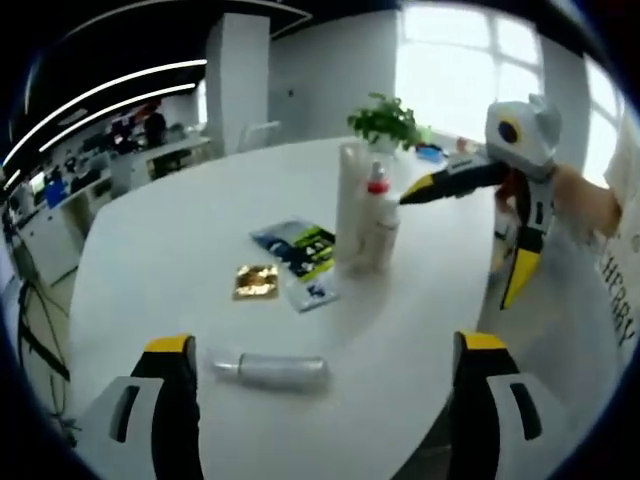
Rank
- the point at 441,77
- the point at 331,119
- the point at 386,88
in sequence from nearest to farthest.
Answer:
the point at 441,77 → the point at 386,88 → the point at 331,119

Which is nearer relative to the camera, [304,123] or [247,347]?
[247,347]

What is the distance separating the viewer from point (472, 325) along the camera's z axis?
227 mm

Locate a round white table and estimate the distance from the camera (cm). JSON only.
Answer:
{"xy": [160, 249], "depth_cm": 34.2}

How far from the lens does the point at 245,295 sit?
0.273m

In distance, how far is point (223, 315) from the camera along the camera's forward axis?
0.242 metres

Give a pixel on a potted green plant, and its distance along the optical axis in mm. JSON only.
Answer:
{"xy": [384, 121], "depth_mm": 878}

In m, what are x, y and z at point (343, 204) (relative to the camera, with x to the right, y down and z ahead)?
(0.022, -0.041, 0.244)

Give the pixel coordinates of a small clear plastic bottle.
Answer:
(270,370)

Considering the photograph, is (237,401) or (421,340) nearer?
(237,401)

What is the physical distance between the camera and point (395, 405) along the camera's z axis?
0.512 ft

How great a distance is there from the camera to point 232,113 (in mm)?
2265

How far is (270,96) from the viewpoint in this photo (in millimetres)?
3094

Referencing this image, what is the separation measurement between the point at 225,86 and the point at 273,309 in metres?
2.932

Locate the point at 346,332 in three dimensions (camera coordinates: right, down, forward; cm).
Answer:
(2.6, 10.9, 23.4)

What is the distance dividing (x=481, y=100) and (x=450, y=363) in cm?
253.2

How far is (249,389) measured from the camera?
0.168 metres

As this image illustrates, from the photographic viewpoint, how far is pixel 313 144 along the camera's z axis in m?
1.240

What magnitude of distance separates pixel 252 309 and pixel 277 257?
0.341 ft

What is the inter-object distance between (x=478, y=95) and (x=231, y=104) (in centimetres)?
296.5
